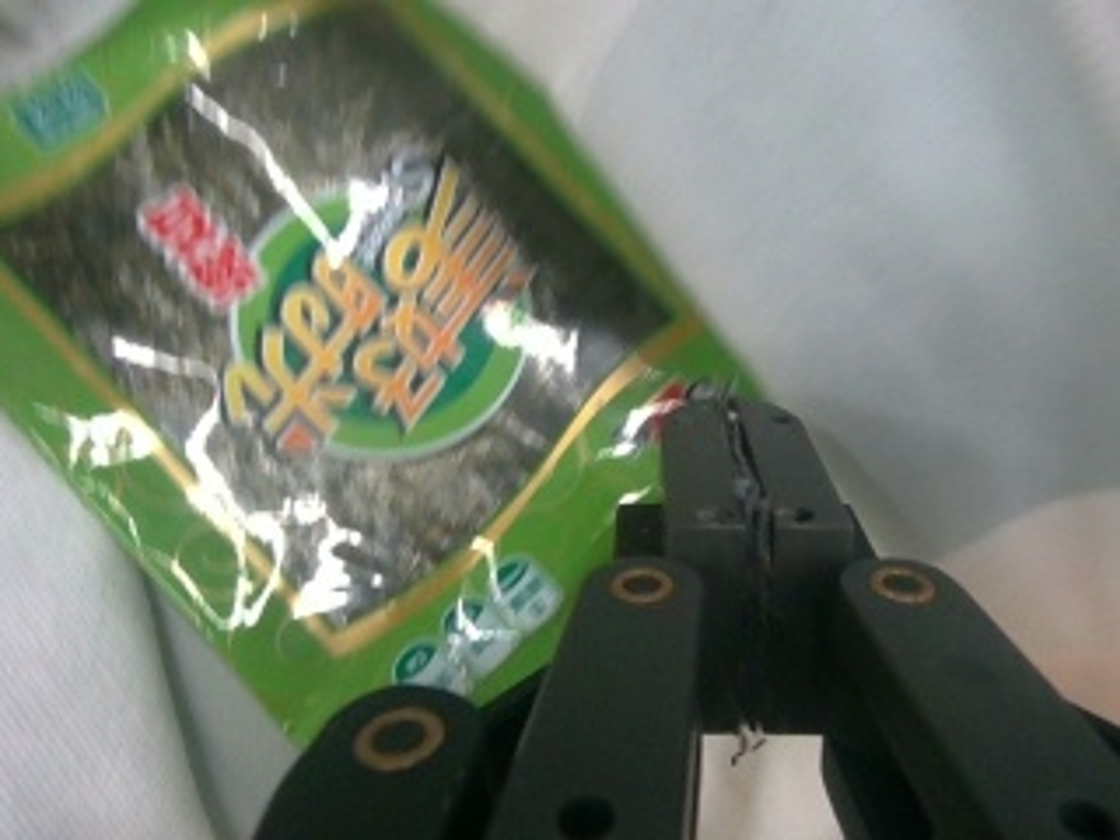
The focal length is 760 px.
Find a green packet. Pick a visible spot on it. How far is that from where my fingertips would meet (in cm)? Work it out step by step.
Where the fingertips would meet: at (720, 463), depth ~ 11.2 cm
Green packet: at (309, 306), depth ~ 13.1 cm
Ahead = object depth - fingertip depth = 13.1 - 11.2 = 1.9 cm
Right of the fingertips ~ -6.9 cm
Down from the fingertips ~ -2.6 cm
Total distance = sqrt(ahead**2 + right**2 + down**2) = sqrt(1.9**2 + (-6.9)**2 + (-2.6)**2) = 7.6 cm
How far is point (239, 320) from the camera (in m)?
0.128
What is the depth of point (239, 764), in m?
0.125
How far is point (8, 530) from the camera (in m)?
0.111
